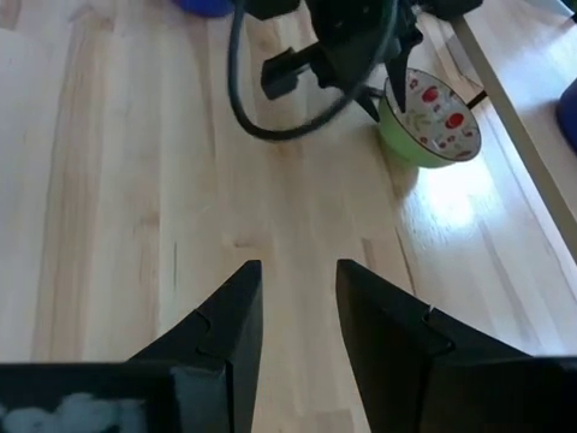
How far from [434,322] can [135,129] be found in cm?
29.4

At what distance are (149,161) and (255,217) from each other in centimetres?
9.4

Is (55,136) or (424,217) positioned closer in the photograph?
(55,136)

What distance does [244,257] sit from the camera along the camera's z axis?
0.297 m

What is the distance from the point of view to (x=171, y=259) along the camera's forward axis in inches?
10.71

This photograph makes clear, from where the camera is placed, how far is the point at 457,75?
574 millimetres

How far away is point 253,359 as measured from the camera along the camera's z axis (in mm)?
83

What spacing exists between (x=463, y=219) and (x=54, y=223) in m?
0.385

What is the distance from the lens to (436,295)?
1.187ft

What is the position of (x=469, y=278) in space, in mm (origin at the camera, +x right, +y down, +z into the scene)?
(176, 60, 389)

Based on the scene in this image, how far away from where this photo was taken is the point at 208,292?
27.3cm

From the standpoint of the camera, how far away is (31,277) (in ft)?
0.753

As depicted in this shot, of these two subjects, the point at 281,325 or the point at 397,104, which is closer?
the point at 281,325

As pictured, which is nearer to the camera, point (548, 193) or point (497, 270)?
point (548, 193)

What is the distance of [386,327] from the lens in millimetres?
74

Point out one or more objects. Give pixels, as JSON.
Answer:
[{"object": "black cable", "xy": [232, 84]}]

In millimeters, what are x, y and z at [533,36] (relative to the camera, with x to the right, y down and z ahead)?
(216, -159, 352)

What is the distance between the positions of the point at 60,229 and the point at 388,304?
241 millimetres
